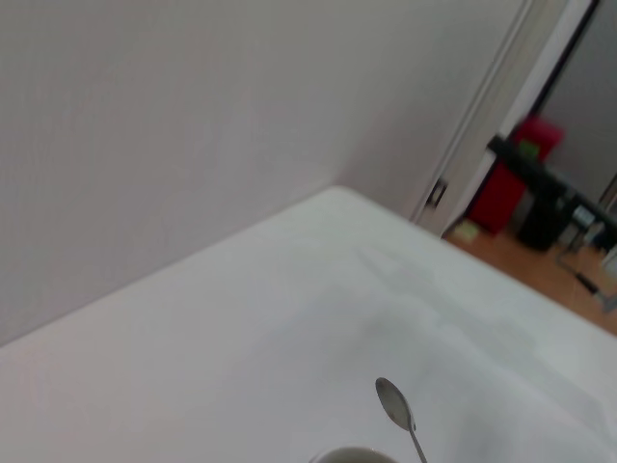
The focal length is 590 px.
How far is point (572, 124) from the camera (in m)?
2.304
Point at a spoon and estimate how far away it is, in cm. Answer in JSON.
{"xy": [395, 404], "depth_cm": 52.1}
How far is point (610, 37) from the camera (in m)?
2.129
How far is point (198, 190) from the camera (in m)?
0.548
